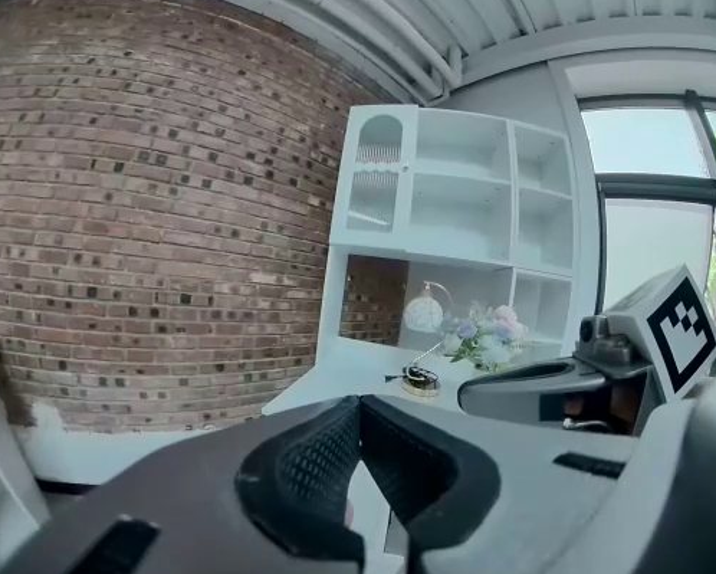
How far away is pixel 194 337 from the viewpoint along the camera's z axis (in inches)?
30.14

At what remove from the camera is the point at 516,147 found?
0.81m

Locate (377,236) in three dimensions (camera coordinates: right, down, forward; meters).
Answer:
(0.073, -0.190, 0.804)

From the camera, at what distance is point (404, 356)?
1.01m

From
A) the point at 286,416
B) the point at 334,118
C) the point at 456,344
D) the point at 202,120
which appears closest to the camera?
the point at 286,416

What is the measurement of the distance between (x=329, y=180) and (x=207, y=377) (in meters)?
1.14

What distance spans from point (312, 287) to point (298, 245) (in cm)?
22.5

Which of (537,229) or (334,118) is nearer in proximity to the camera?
(537,229)

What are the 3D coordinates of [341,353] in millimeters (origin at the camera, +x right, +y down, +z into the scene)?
(-83, 335, 1069)

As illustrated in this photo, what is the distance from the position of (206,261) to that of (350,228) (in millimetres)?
600

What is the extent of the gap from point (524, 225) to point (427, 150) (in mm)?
623

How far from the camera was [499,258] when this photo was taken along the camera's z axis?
80.4cm

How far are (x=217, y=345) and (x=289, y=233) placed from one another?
1.990 ft

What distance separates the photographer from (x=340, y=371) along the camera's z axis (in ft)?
2.81

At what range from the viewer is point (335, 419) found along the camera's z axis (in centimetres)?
8.1

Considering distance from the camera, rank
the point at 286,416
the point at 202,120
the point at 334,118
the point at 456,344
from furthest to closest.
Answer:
1. the point at 334,118
2. the point at 202,120
3. the point at 456,344
4. the point at 286,416

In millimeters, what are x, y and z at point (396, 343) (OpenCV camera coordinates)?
(288, 424, 1597)

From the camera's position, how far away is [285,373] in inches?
41.19

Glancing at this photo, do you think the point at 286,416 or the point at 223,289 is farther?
the point at 223,289

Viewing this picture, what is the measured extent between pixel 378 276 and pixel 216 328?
0.97 metres

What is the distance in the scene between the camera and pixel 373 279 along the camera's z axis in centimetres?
137.1

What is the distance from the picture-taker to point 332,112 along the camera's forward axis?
105.7 centimetres

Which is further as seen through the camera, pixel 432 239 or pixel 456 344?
pixel 432 239
